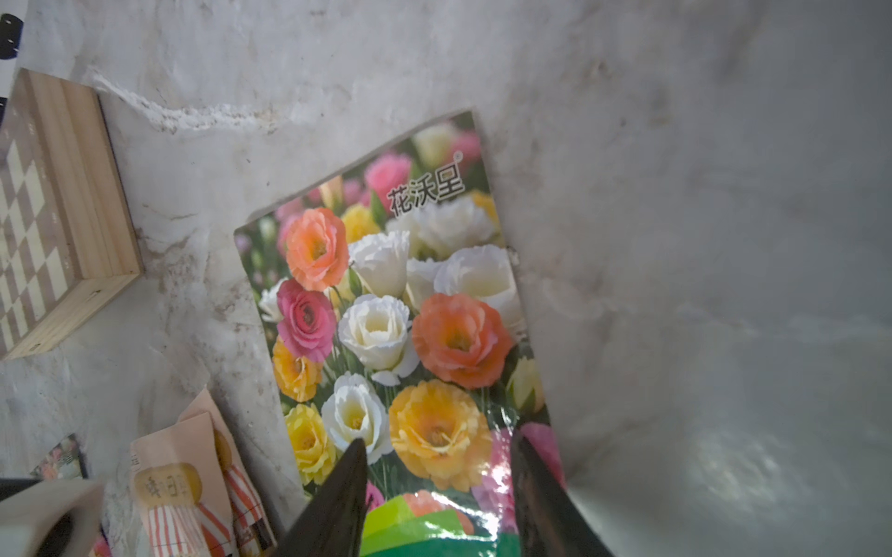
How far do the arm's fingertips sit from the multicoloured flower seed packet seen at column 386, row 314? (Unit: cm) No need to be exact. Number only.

5

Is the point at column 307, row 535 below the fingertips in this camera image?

yes

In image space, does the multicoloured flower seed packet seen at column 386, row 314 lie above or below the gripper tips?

above

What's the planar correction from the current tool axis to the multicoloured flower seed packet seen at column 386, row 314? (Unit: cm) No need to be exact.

2 left, 3 up

